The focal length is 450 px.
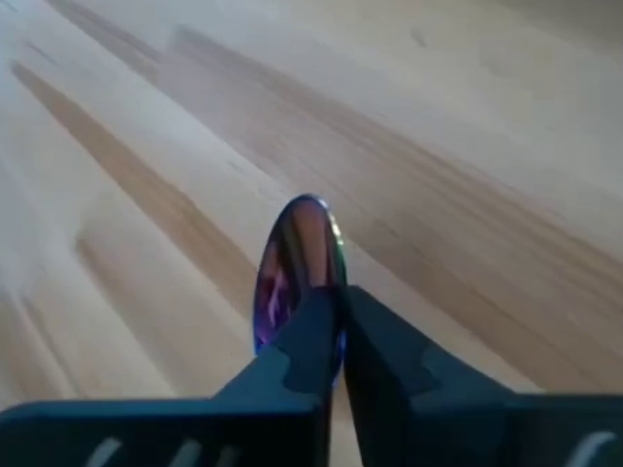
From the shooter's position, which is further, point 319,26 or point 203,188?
point 203,188

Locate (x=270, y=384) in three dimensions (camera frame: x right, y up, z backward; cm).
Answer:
(-0.6, -2.1, -6.2)

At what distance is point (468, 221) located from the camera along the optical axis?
135mm

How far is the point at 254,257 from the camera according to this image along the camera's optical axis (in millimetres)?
171

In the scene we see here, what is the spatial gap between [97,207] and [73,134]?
0.045m

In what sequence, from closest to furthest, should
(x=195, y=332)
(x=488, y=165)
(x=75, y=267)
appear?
(x=488, y=165), (x=195, y=332), (x=75, y=267)

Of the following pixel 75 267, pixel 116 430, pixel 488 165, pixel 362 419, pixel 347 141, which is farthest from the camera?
pixel 75 267

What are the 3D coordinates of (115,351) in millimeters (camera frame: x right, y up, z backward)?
(-90, -54, -203)

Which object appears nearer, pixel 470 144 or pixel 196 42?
pixel 470 144

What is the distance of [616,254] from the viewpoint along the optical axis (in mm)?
118

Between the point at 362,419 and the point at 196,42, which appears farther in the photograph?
the point at 196,42

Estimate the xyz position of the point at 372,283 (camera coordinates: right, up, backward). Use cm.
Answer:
(2.0, -1.6, -14.9)

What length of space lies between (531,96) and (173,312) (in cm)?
15.3

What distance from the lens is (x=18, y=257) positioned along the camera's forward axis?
0.793 feet

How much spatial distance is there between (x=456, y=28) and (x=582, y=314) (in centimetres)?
9.1

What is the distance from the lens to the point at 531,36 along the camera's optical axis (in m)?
0.130

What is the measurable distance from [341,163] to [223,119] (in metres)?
0.057

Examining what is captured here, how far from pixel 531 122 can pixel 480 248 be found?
1.50 inches

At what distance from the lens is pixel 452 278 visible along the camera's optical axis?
13.7 cm

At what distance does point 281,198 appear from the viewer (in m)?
0.167

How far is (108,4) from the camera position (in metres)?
0.220

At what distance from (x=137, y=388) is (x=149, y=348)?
19mm

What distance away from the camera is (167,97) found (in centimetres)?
19.7
